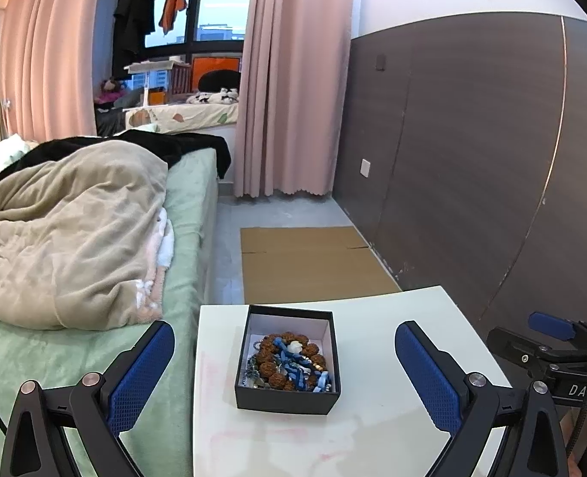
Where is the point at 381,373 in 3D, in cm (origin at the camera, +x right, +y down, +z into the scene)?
(11.8, 17.7, 30.4)

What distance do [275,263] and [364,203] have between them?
63.4 cm

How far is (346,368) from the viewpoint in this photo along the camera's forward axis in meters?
0.311

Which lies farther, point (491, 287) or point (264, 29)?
point (264, 29)

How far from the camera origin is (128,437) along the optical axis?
0.600 ft

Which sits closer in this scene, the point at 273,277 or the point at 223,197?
the point at 273,277

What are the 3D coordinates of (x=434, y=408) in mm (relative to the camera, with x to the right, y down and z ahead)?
(49, 57, 67)

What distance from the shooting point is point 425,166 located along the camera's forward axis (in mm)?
942

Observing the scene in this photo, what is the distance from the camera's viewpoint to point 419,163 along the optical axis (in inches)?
38.44

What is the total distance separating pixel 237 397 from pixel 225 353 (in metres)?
0.088

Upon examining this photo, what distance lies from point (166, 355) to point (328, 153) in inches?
67.65

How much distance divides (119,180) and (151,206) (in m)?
0.113

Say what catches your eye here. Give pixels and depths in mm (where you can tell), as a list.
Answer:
- rumpled beige blanket (66, 226): 382 mm
- open black box (288, 393): 222 mm
- white counter (367, 440): 223 mm
- green sheet (24, 354)

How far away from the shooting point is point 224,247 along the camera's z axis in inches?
50.80

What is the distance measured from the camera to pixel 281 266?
1205 mm

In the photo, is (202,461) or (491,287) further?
(491,287)

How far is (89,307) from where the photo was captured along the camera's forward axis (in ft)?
0.900

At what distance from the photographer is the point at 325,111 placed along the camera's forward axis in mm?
1517
